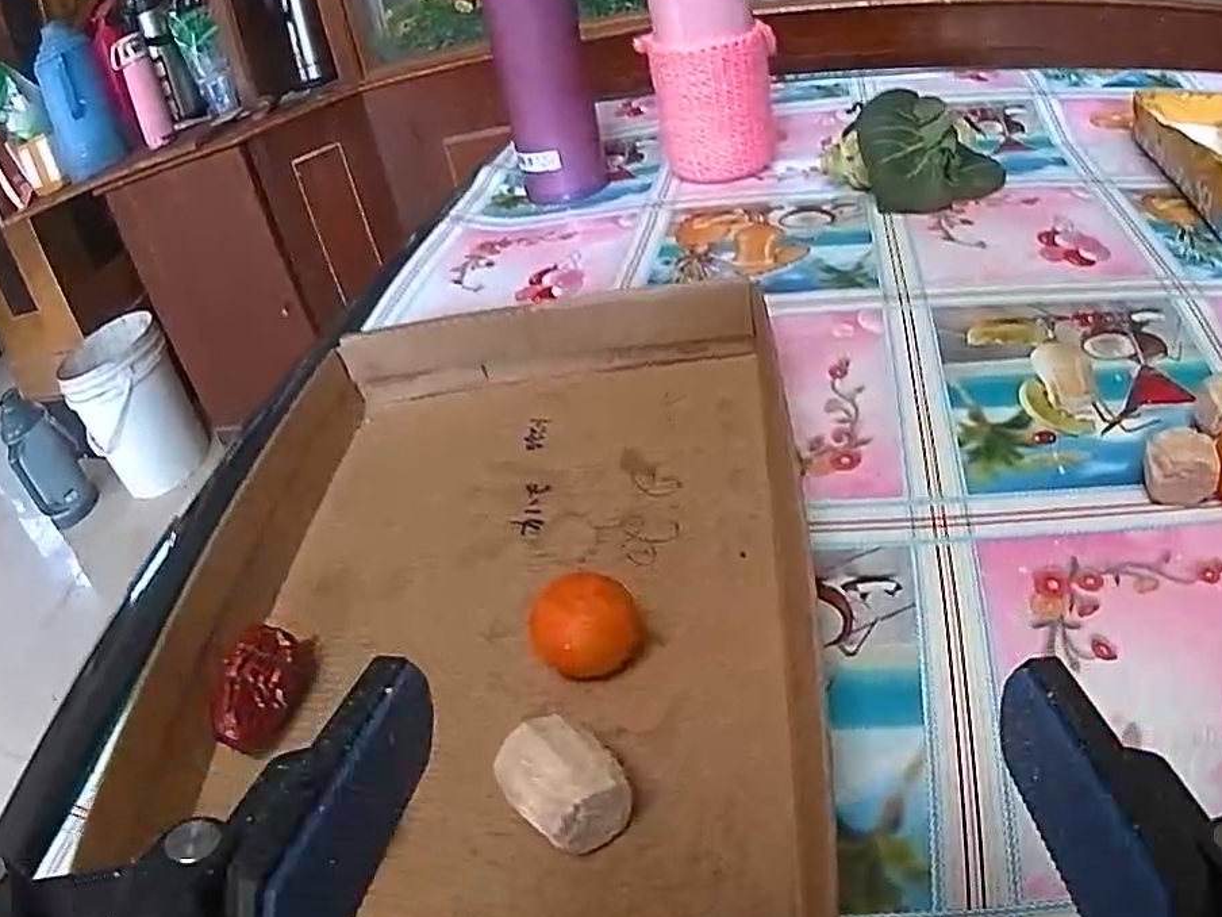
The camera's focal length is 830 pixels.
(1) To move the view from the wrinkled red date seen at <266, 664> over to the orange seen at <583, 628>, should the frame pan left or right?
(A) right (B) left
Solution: (A)
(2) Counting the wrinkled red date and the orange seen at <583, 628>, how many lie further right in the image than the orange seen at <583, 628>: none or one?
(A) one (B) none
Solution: (B)
